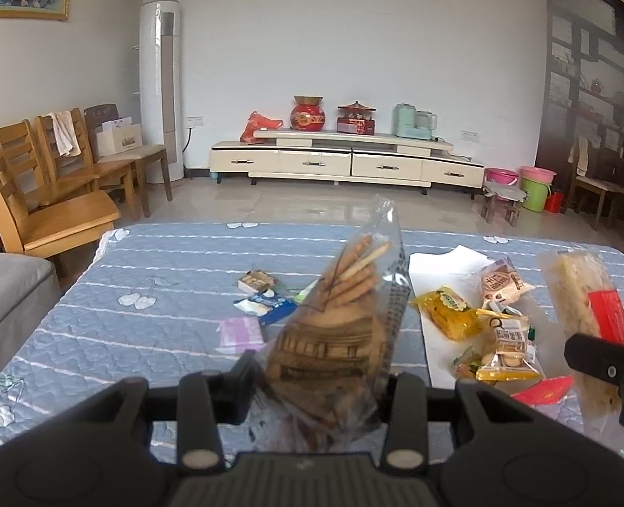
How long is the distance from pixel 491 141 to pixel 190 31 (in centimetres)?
258.7

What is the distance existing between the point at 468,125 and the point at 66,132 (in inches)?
112.27

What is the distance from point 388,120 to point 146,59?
6.305 ft

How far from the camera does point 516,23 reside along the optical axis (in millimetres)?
1987

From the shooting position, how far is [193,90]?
8.208ft

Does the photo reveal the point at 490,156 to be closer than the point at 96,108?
No

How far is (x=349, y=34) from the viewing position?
2.247 m

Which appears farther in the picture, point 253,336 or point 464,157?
point 464,157

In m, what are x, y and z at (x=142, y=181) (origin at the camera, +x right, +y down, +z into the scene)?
(-1.053, -0.468, 1.977)

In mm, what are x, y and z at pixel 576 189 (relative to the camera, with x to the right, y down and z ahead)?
(2449, -652, 2496)

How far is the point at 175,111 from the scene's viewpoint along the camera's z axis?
8.158 ft

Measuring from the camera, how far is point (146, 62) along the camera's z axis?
2.122m

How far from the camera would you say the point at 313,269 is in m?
0.534

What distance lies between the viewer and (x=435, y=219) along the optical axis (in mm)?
2203

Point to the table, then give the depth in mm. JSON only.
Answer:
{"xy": [120, 323], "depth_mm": 391}

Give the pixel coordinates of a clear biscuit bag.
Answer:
(342,303)

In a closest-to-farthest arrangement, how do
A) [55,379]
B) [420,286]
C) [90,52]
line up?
[55,379] → [420,286] → [90,52]

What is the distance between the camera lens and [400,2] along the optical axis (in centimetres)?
207.1

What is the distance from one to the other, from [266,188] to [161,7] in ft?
5.625
